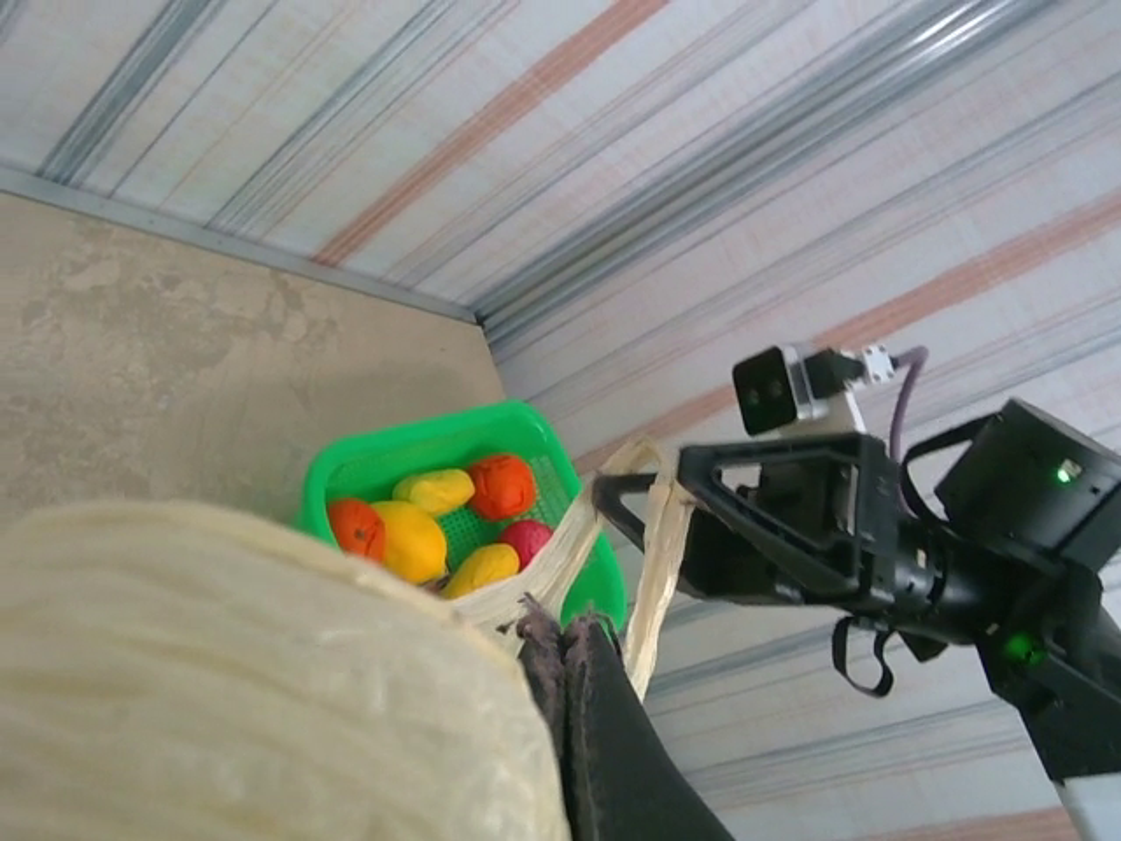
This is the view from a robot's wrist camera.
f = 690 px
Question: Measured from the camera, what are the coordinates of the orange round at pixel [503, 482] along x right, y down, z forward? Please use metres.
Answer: -0.052, 0.069, 0.712

